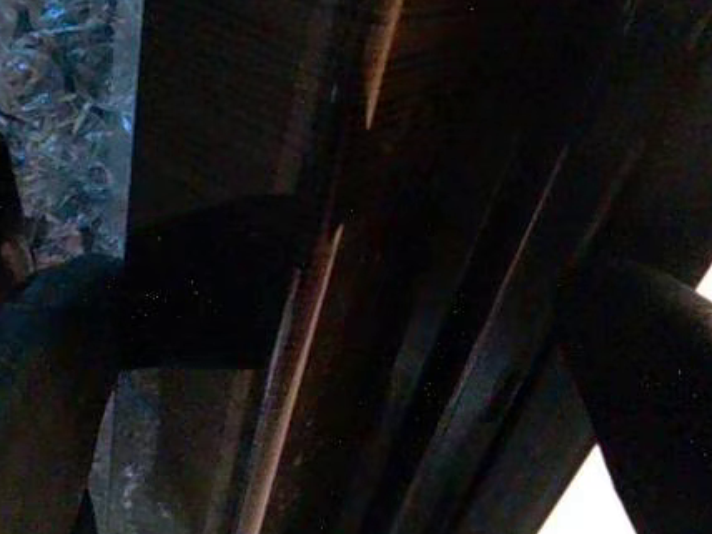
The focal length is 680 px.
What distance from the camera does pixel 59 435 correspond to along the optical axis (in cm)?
6.9

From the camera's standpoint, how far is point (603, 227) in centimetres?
10.0

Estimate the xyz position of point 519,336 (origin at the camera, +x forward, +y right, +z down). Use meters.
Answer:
(0.112, 0.026, 0.011)

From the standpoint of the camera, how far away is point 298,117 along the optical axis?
7.4cm

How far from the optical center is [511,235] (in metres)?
0.105

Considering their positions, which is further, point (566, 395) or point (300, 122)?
point (566, 395)

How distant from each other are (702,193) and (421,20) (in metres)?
0.047

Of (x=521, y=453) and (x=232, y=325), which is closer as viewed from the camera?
(x=232, y=325)

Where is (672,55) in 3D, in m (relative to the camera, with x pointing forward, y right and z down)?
(0.090, 0.041, -0.028)

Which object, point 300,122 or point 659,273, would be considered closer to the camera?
point 300,122

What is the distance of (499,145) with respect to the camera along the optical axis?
0.327ft

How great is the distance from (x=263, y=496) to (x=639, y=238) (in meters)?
0.070

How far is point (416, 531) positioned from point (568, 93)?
0.090 metres

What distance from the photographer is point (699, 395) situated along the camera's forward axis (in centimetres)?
7.5

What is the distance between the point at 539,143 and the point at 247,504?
0.239 feet

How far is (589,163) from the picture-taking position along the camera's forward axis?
0.098 m

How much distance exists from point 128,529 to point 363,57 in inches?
3.95

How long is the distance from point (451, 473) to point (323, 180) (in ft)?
0.245

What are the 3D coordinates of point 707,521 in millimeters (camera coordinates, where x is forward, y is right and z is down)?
(71, 34, 25)

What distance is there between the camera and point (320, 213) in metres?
0.080

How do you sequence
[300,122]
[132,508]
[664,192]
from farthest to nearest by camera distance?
[132,508], [664,192], [300,122]

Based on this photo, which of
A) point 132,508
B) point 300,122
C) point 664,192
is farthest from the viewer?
point 132,508

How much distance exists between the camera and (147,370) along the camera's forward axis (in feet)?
0.326
